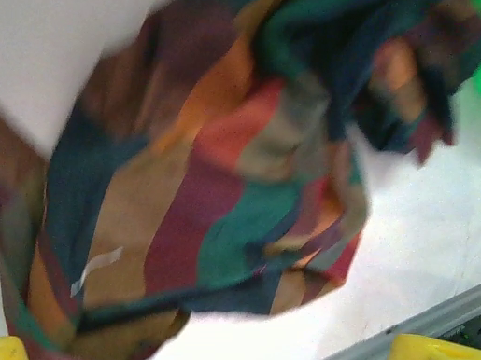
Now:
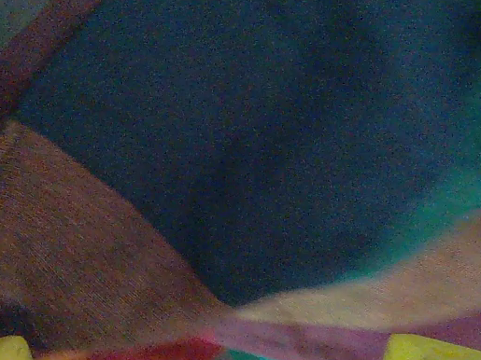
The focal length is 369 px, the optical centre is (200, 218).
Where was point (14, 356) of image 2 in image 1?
on the gripper
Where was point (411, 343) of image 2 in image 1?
on the gripper
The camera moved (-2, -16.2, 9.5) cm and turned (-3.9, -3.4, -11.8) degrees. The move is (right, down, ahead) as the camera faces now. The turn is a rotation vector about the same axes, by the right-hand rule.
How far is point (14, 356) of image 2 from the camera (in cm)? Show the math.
In image 1: it moves with the camera, so can't triangulate
Depth by eye ≈ 8.7 cm
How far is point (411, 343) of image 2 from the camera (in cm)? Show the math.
In image 1: it moves with the camera, so can't triangulate
Depth by eye ≈ 8.2 cm
